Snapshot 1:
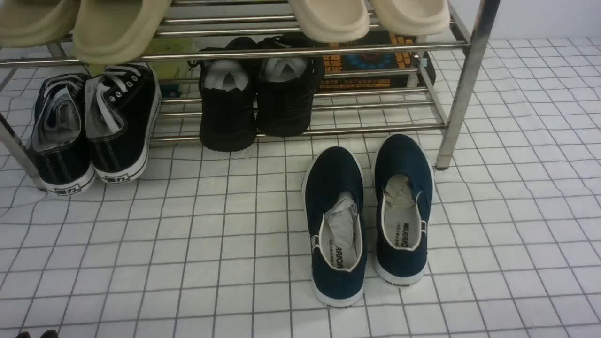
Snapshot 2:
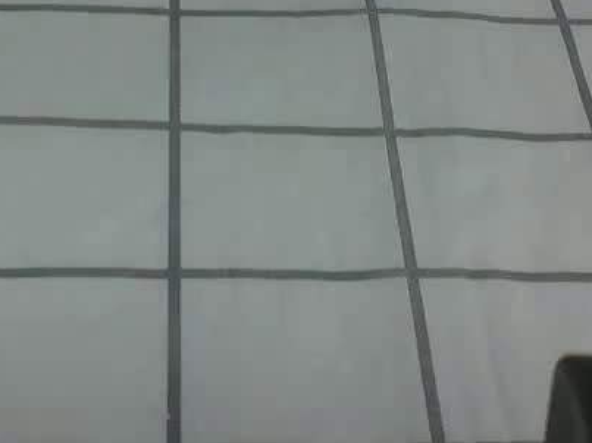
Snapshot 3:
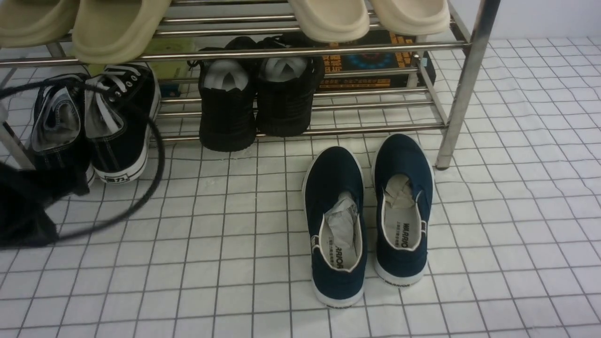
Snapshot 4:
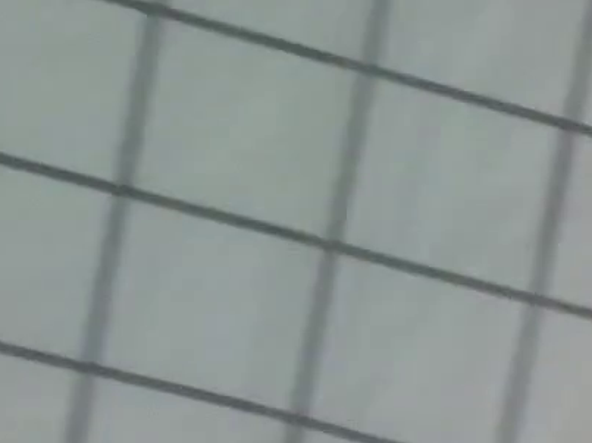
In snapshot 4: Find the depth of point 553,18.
I'd estimate 29.8 centimetres.

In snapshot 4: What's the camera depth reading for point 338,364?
29.8 centimetres.

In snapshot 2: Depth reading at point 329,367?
25.2 centimetres.

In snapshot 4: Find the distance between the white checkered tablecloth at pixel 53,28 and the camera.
About 27.8 centimetres.

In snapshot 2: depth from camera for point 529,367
Somewhere near 25.6 centimetres.

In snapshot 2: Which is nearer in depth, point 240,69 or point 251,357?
Should be point 251,357.

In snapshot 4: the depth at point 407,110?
The depth is 29.4 centimetres.

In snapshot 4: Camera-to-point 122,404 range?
29.1 centimetres or so.

